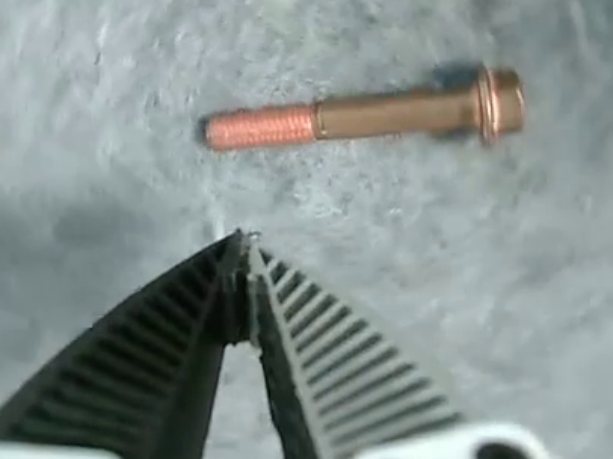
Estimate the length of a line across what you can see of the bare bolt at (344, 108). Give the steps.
Physical size ≈ 7.6 cm
Endpoints: (211, 114), (525, 101)
Apparent size = √((525 − 211)² + (114 − 101)²) = 314 px
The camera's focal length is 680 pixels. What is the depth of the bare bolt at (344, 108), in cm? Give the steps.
Distance from the camera = focal length × physical size ÷ apparent size = 680 × 7.6 ÷ 314 = 16.5 cm
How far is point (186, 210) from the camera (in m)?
0.18
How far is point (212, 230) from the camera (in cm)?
18.5
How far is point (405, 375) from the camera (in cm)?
9.0
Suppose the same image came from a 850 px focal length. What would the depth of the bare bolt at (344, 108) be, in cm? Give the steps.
Distance from the camera = focal length × physical size ÷ apparent size = 850 × 7.6 ÷ 314 = 20.6 cm
